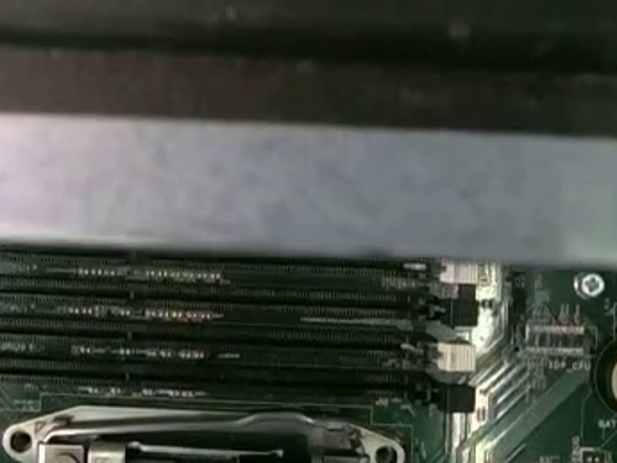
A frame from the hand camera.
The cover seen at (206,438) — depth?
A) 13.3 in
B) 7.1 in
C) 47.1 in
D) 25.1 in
B
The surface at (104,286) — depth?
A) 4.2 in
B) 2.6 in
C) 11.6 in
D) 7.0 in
D
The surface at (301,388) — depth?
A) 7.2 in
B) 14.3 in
A
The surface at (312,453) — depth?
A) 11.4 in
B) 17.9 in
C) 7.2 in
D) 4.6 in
C
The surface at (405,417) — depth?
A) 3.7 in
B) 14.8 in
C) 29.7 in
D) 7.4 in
D
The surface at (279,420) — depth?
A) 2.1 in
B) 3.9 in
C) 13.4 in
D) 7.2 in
D
